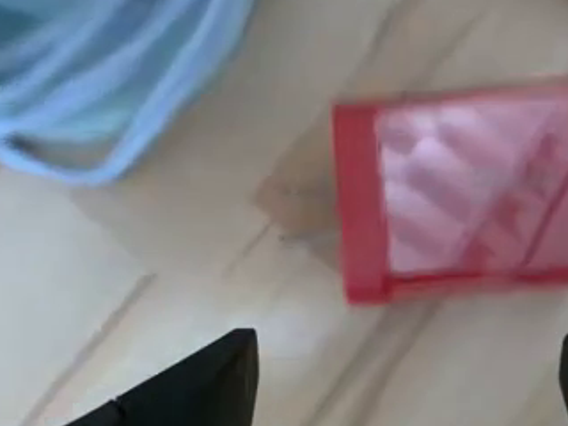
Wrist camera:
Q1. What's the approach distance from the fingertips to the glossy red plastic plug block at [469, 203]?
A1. 0.8 in.

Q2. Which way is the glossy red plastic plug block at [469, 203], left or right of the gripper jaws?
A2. Right.

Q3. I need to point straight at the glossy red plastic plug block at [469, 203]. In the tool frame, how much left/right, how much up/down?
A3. Right 0.5 in / up 0.9 in.

